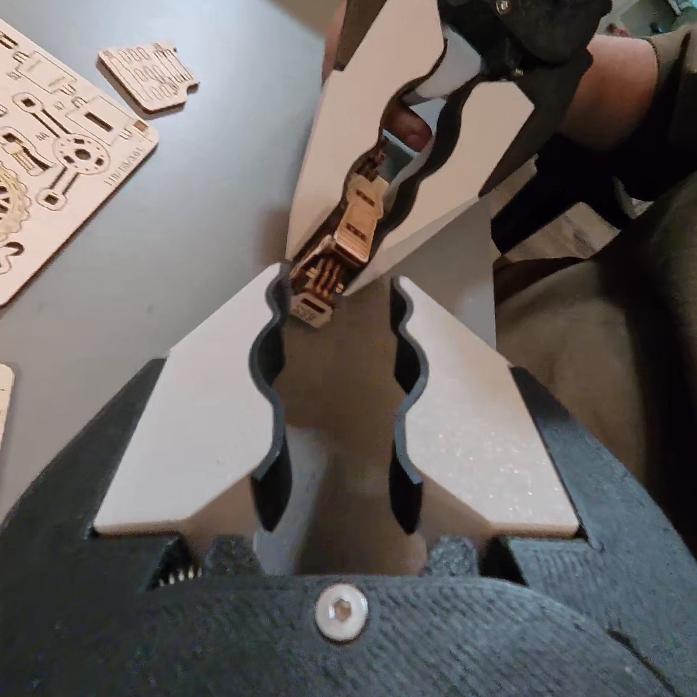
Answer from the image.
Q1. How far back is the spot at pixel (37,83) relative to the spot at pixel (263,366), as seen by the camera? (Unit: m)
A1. 0.047 m

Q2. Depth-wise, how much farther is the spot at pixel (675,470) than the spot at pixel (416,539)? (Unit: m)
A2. 0.026 m

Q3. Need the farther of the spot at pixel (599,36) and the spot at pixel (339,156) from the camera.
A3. the spot at pixel (599,36)

